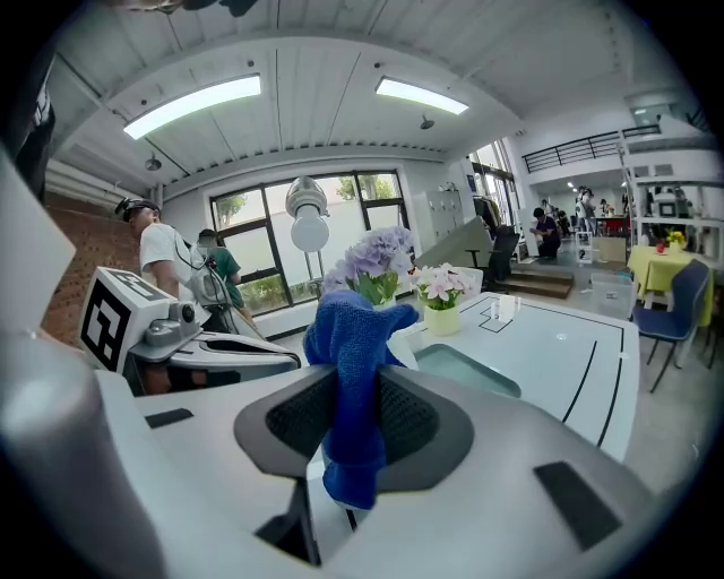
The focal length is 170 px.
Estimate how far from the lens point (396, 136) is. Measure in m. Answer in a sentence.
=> Seen from the camera, point (396, 136) lies at a depth of 2.32m.
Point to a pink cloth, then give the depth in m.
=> The camera can't see the pink cloth from here.
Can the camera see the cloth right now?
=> Yes.
